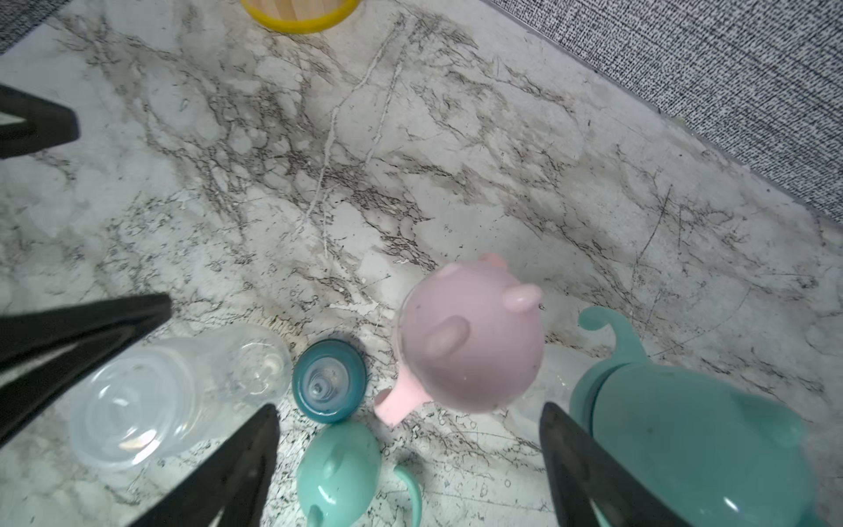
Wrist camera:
Determine whether the gripper is lined up with the pink bottle at 470,333 to a tolerance of 2 inches. Answer yes or no.
Answer: Yes
How far does the TCP still need to travel forward to reach the level of the pink bottle at 470,333? Roughly is fine.
Answer: 1 inch
